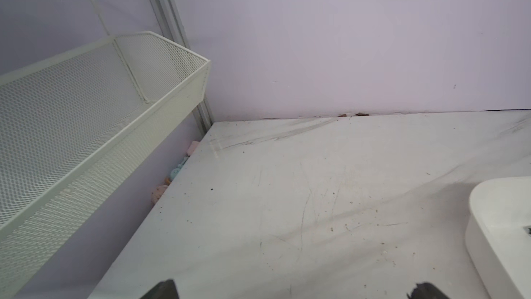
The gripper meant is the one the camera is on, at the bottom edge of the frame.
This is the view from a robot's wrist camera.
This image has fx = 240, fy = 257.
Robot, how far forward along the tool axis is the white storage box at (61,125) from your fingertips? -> 20.6 cm
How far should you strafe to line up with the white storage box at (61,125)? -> 27.5 cm left
